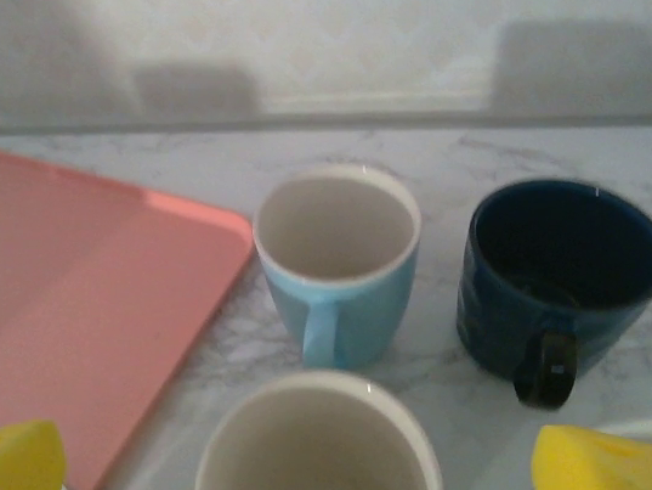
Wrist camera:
In the camera image, which one lacks the other on its left side: the light blue mug at (338, 266) or the dark blue mug at (562, 283)?
The light blue mug

If this photo were printed on thin paper and viewed through the back against a light, would the light blue mug at (338, 266) appear to the right or left of the dark blue mug at (562, 283)?
Right

